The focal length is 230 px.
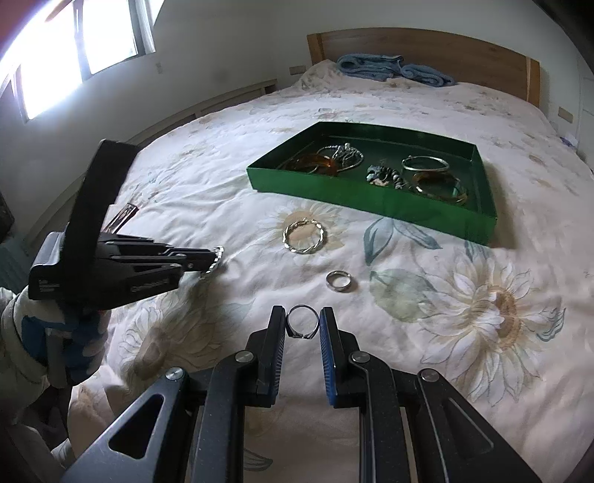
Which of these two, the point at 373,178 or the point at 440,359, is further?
the point at 373,178

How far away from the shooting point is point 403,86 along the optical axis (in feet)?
3.253

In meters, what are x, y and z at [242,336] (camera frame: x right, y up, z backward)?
(-0.045, -0.062, -0.159)

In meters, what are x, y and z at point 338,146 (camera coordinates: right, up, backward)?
(0.061, 0.183, -0.360)

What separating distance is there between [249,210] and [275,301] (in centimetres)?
13.6

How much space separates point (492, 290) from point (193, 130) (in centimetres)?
96.9

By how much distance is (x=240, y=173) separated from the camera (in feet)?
1.156

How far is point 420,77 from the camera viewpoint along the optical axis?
937 millimetres

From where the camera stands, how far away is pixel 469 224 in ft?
0.568

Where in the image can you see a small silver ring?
(302,323)

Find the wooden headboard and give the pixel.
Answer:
[446, 56]

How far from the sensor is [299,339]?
0.493ft

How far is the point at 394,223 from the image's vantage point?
0.703 ft

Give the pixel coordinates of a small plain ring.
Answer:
(339, 281)

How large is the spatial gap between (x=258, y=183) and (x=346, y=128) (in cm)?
22.2

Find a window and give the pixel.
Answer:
(73, 44)

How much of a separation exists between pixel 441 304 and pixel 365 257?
7.6 cm

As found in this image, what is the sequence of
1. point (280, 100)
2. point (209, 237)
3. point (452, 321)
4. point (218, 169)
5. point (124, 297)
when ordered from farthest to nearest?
point (280, 100) → point (218, 169) → point (209, 237) → point (452, 321) → point (124, 297)

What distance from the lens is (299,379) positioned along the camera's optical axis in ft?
0.430

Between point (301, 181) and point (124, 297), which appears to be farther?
point (301, 181)

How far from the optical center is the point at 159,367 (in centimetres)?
14.4
